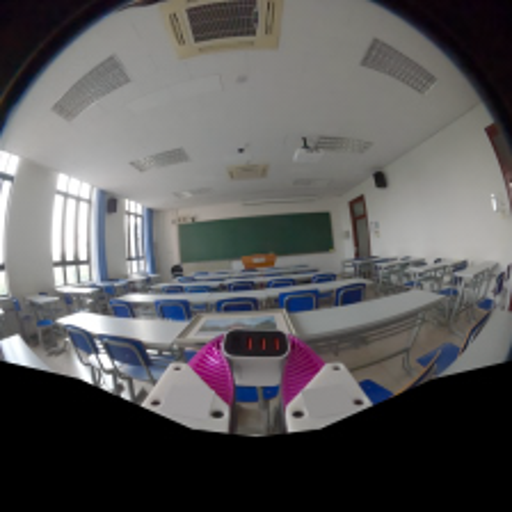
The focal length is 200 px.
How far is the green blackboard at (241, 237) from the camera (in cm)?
723.9
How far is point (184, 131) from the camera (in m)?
2.434
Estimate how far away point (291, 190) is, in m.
6.042
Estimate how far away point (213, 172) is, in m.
4.216
